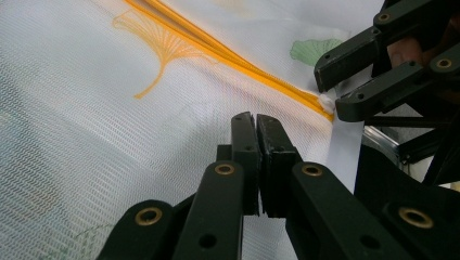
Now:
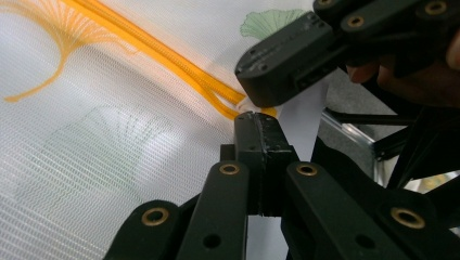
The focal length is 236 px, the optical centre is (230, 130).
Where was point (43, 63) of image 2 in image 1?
[151, 69]
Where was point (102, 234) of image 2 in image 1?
hidden
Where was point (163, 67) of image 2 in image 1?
[235, 72]
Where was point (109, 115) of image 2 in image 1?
[199, 110]
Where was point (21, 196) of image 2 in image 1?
[148, 167]
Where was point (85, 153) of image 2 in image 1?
[185, 138]
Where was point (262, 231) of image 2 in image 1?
hidden
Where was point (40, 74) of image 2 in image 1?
[150, 77]
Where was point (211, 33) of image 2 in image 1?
[269, 43]
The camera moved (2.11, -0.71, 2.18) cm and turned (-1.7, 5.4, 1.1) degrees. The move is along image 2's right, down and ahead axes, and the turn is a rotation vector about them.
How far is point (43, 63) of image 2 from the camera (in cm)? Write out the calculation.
Match in image 1: (151, 69)
Lens distortion: small
With the camera's turn undone = (151, 69) rotated by (1.7, -5.4, -1.1) degrees = (123, 61)
Shift in x = 123 - 43 = 80 px
Pixels from centre = 123 - 230 = -107 px
Depth = (focal length * move right - pixels from centre * move ahead) / shift = (236 * 2.11 - (-107) * 2.18) / 80 = (497.96 - (-233.26)) / 80 = 731.22 / 80 = 9.1 cm
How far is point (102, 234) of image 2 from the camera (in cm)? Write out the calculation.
Match in image 1: hidden, so can't triangulate
Depth by eye ≈ 7.4 cm
